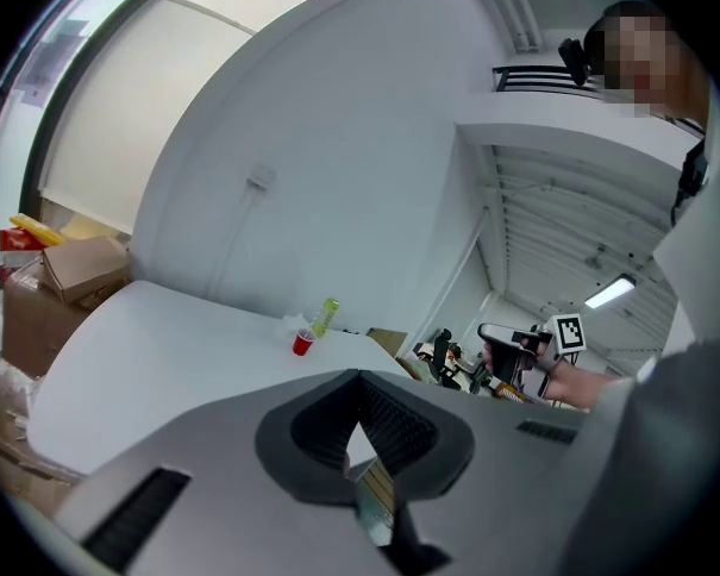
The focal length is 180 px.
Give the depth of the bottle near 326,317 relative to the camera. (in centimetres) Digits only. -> 73.7
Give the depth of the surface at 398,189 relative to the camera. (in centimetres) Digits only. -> 93.5
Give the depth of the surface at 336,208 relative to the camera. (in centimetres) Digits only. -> 78.9
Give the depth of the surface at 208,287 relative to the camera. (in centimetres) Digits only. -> 60.5
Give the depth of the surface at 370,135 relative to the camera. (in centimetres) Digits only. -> 69.5
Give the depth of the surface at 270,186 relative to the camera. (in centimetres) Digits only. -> 59.1
